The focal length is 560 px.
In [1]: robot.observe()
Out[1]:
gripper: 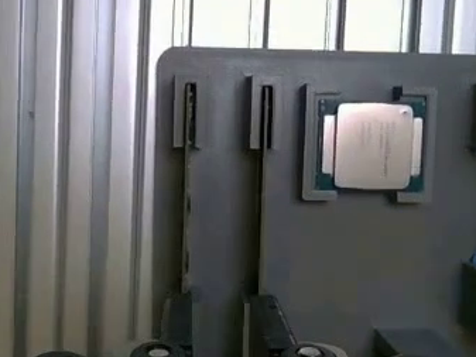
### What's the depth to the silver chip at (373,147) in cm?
28.0 cm

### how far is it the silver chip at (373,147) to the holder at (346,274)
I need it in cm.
6.9 cm

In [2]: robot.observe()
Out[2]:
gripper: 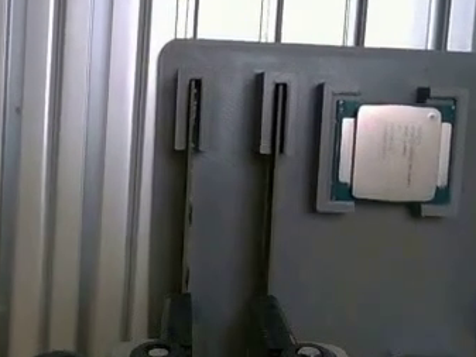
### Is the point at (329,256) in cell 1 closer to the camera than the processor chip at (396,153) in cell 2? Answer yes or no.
no

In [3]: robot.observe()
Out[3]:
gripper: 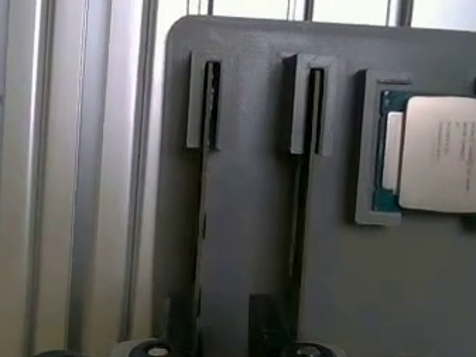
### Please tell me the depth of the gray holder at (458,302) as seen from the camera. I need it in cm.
23.3 cm

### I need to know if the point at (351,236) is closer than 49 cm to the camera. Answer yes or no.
yes

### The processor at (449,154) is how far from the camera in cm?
21.2 cm

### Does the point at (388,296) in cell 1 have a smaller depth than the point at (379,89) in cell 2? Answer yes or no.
no

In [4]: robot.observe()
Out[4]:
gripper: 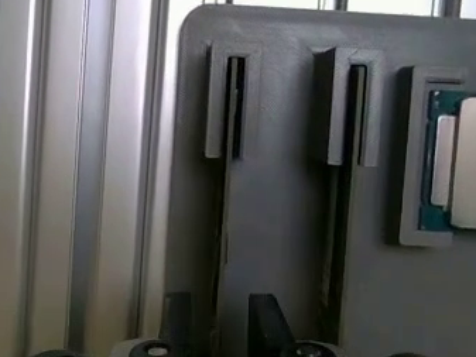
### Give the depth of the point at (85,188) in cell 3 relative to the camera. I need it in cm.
22.0 cm

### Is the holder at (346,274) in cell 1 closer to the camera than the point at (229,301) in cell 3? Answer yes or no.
no

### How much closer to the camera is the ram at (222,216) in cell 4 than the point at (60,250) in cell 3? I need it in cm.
4.0 cm

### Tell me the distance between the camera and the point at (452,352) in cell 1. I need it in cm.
28.5 cm

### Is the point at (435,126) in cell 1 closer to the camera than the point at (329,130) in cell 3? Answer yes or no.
no

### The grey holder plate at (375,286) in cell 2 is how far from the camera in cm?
27.3 cm

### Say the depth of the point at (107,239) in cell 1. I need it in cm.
29.1 cm

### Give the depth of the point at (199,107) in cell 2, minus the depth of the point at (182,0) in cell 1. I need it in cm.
-4.8 cm

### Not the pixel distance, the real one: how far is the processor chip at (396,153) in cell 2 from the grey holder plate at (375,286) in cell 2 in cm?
6.6 cm

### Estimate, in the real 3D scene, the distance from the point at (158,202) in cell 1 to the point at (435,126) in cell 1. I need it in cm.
14.4 cm

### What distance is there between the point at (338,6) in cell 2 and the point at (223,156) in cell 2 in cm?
8.9 cm

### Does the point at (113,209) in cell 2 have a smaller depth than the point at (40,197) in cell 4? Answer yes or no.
no

